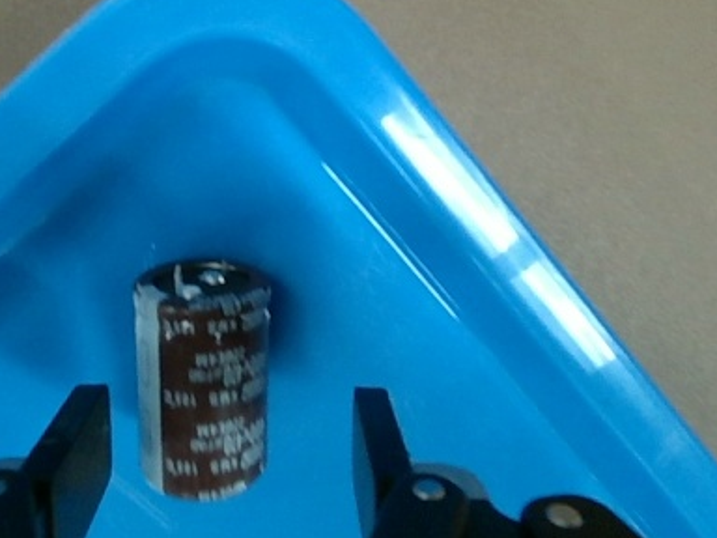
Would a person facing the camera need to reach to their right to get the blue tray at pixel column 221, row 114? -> Yes
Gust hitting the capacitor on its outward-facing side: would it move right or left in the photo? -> Right
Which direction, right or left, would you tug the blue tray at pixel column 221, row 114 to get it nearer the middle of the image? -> Right
